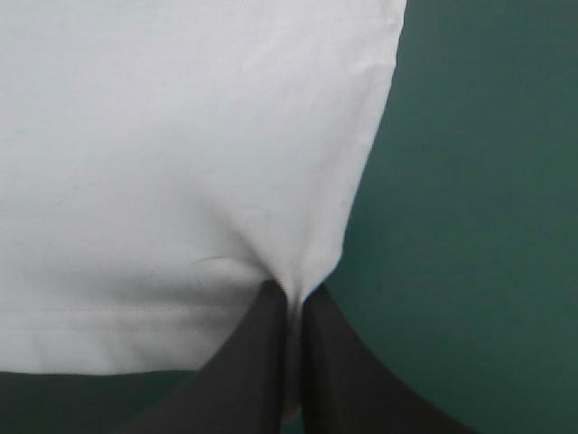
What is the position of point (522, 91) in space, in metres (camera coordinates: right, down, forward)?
(0.137, -0.061, 0.264)

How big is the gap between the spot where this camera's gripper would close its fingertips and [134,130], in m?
0.166

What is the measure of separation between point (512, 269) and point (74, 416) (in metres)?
0.292

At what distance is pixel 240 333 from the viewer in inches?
3.56

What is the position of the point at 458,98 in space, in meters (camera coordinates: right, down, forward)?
(0.101, -0.058, 0.267)

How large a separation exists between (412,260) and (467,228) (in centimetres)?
3.8

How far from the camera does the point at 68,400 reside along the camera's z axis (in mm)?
293

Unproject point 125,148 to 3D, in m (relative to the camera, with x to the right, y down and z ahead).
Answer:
(-0.088, -0.026, 0.244)

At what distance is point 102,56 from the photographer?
0.257m

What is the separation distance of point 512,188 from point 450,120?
55 mm

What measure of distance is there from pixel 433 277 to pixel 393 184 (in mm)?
62

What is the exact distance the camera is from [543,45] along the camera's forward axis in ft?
0.859

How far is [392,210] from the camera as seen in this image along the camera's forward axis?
27.4 cm

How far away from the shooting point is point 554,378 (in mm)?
273

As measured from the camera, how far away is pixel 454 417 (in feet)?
0.912

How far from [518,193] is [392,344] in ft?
0.392

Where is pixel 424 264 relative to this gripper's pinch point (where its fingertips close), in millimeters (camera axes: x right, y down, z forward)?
(82, 10, 152)

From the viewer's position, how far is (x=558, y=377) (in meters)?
0.273

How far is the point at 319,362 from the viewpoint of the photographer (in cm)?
8.4

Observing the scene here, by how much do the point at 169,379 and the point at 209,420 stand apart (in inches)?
9.77

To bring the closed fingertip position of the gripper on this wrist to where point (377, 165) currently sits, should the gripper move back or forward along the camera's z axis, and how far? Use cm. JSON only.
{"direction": "forward", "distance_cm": 15.1}

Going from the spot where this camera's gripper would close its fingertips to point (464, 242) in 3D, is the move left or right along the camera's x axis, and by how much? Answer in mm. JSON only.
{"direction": "right", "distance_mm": 106}
